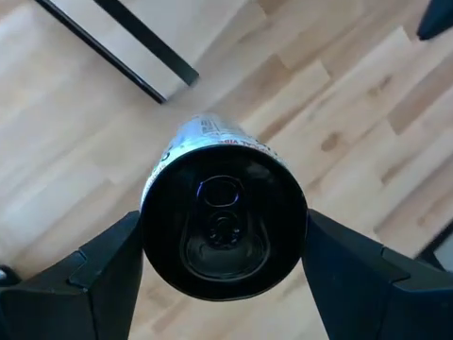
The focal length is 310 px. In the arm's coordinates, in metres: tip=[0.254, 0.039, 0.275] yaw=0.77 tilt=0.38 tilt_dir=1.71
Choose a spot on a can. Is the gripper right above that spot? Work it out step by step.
Can: at (224, 217)
Where the gripper would land: (221, 226)
Gap right in the picture ≈ -0.002 m
Gap up in the picture ≈ 0.005 m
Picture right, in the arm's axes = (cos(yaw), sin(yaw)) = (cos(0.77), sin(0.77)) = (0.718, 0.696)
Picture up, in the arm's axes = (-sin(yaw), cos(yaw)) = (-0.696, 0.718)
Move = gap right × picture right + gap up × picture up = -0.002 × (0.718, 0.696) + 0.005 × (-0.696, 0.718) = (-0.005, 0.002) m
Goal = tip + move = (0.254, 0.039) + (-0.005, 0.002) = (0.249, 0.041) m
Distance to move = √((-0.005)² + 0.002²) = 0.005 m
Lined up (within 0.02 m)? 0.005 < 0.02, so yes
